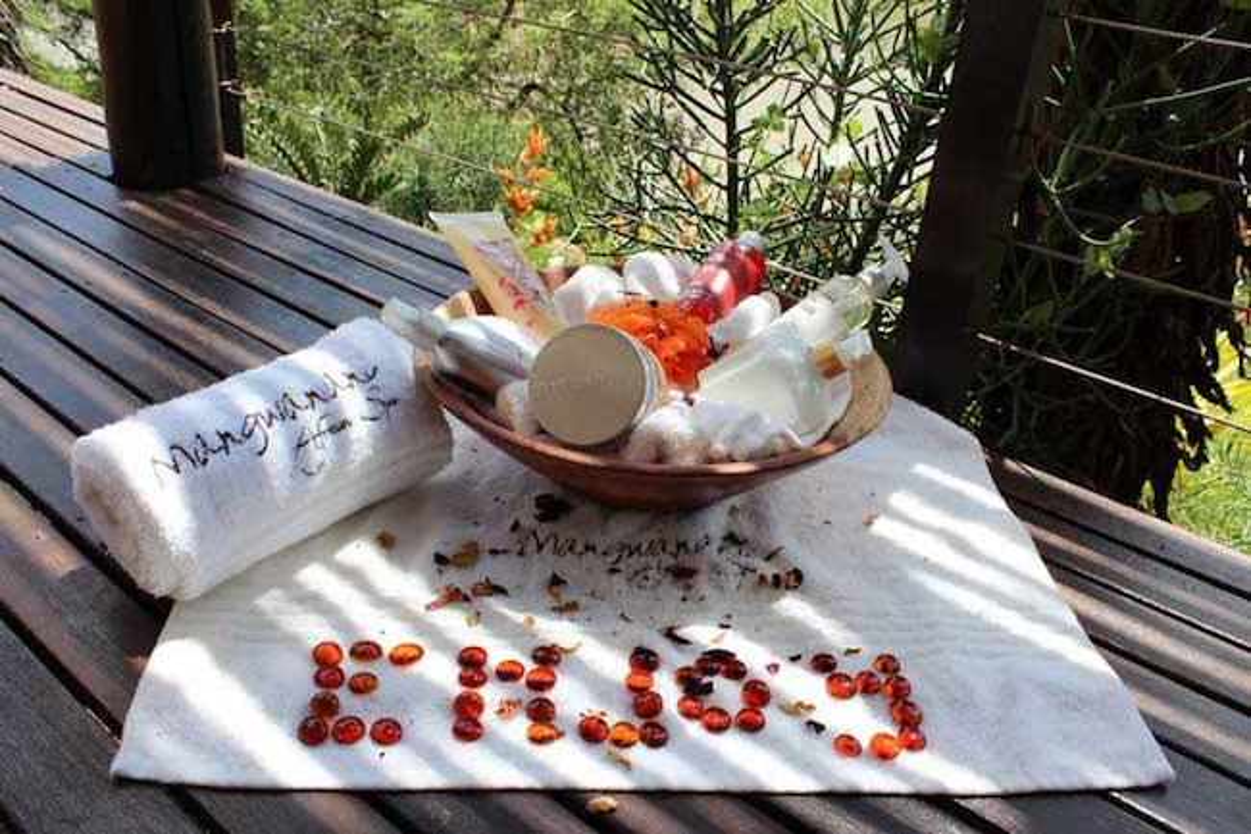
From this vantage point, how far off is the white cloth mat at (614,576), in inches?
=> Its depth is about 47.5 in.
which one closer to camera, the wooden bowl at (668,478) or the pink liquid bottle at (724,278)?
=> The wooden bowl is closer to the camera.
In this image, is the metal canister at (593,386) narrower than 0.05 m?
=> No
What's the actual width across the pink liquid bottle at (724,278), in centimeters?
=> It's about 3.9 cm across.
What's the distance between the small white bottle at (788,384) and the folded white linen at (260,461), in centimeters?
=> Somewhere around 33.4 cm.
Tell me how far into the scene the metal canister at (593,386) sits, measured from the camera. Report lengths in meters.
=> About 1.153 m from the camera.
